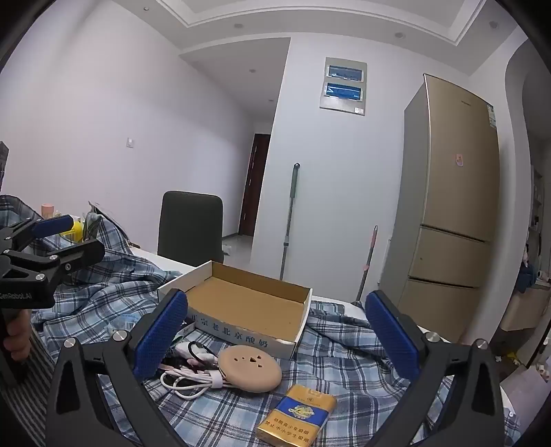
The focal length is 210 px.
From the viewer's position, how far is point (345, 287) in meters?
1.411

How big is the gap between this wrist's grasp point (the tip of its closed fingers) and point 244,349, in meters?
0.173

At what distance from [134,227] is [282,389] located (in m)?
2.168

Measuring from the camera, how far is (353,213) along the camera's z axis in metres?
1.350

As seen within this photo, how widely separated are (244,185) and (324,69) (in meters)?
3.233

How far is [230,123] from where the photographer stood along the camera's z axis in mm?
3191

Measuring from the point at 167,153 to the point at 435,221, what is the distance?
246.3 centimetres

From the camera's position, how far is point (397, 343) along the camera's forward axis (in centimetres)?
7.3

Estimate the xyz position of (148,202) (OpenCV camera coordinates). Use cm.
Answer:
(-134.0, -28.7, 195.1)

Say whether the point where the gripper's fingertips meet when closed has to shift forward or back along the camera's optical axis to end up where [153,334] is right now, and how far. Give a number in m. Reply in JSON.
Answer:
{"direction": "back", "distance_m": 0.058}

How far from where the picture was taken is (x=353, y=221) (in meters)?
1.357

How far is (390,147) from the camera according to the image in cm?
122.6

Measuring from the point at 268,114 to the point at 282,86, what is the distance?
99.54 inches

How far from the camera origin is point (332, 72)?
1244mm

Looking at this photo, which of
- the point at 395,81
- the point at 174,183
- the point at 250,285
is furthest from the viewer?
the point at 174,183

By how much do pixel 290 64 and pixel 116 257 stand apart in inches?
69.14

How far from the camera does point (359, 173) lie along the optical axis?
1.313 meters

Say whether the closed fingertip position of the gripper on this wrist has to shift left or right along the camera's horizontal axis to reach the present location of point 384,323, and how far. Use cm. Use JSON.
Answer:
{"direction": "right", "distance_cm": 5.4}

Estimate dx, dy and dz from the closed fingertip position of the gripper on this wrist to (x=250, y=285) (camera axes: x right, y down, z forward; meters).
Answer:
(-0.054, 0.090, 0.334)

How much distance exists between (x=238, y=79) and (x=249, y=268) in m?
2.468

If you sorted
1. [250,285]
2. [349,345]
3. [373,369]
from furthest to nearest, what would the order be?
[250,285], [349,345], [373,369]

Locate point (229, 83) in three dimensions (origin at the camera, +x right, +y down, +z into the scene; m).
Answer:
(-0.632, -2.080, 2.426)

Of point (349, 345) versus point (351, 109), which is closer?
point (349, 345)

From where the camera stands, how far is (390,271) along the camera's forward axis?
1158mm

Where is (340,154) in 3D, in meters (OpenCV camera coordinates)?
(0.449, -0.513, 1.331)

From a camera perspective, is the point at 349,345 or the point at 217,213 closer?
the point at 349,345

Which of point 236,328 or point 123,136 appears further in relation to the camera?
point 123,136
